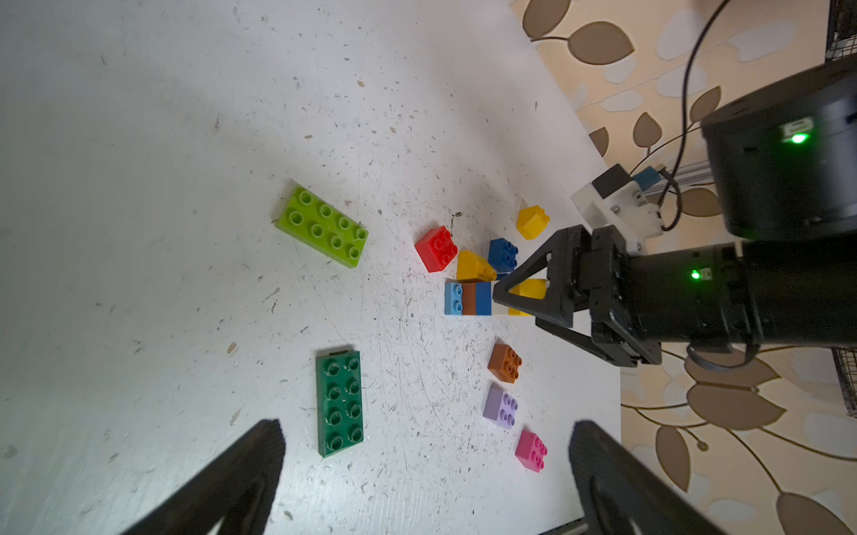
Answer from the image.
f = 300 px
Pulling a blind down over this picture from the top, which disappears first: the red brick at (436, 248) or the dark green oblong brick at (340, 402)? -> the red brick
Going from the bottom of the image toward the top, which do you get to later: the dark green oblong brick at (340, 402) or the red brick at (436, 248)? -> the red brick
